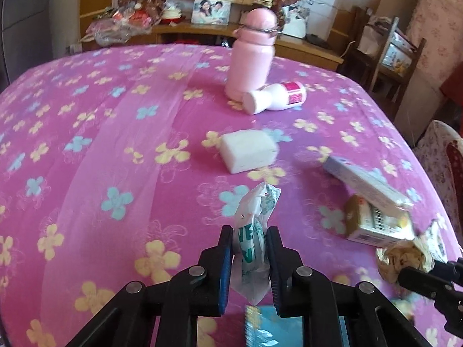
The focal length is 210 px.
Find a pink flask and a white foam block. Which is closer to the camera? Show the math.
Pink flask: at (252, 53), depth: about 26.9 cm
White foam block: at (245, 149), depth: about 22.2 cm
Comparison: 22.2 < 26.9
Answer: white foam block
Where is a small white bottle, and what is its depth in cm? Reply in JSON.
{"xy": [284, 95], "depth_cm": 31.4}
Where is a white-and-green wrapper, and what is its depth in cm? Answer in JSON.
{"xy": [251, 267], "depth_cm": 10.0}
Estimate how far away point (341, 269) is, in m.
0.18
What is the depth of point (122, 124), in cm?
25.4
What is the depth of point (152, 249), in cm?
16.2
